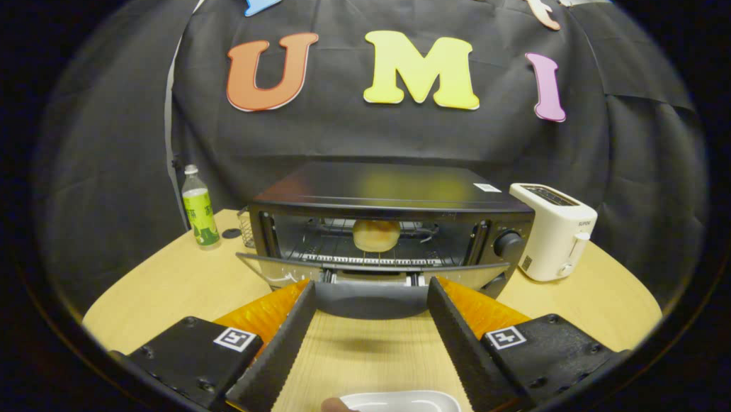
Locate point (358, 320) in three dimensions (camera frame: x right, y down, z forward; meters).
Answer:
(-0.012, 0.188, 0.294)

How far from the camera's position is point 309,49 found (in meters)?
0.536

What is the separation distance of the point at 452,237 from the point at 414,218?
0.432 feet

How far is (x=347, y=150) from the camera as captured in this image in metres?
0.606

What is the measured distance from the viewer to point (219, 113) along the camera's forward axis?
0.572 m

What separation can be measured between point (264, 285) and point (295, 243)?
119 millimetres

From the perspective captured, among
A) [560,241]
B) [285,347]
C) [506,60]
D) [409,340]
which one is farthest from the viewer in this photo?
[506,60]

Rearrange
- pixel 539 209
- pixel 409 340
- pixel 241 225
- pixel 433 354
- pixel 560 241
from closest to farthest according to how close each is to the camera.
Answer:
pixel 433 354, pixel 409 340, pixel 560 241, pixel 539 209, pixel 241 225

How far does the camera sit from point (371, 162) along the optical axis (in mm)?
612

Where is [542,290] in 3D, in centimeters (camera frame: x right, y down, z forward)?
(32.8, 18.6, 31.0)

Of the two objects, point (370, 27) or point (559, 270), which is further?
point (370, 27)

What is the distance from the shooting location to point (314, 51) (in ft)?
1.766

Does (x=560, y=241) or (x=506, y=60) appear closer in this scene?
(x=560, y=241)

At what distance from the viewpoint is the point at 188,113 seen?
560 mm

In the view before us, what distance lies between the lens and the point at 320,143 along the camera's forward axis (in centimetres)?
60.3

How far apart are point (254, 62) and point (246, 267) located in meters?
0.681

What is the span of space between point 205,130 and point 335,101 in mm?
443

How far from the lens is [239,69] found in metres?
0.537

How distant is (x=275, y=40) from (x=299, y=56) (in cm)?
14.1

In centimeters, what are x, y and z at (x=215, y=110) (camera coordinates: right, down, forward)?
(-48.5, -34.2, 56.9)

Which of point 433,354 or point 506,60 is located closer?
point 433,354

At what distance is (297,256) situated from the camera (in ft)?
1.133

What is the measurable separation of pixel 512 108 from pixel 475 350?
0.759 meters
